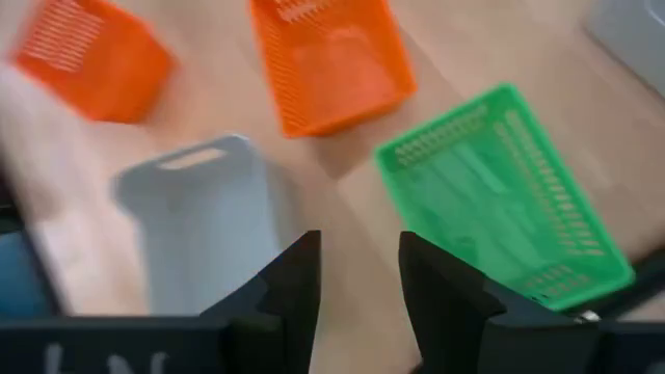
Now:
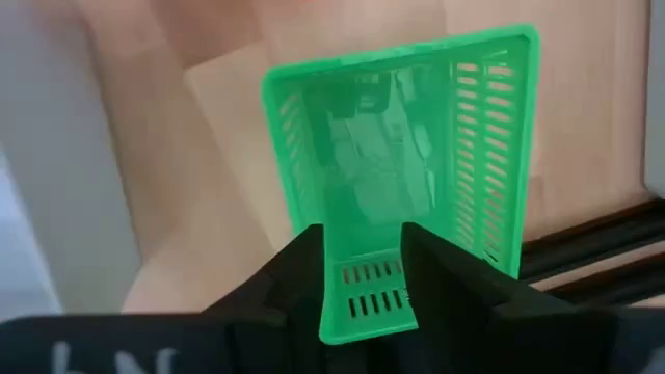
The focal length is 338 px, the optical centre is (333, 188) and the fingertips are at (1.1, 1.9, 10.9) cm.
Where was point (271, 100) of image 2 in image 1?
[386, 170]
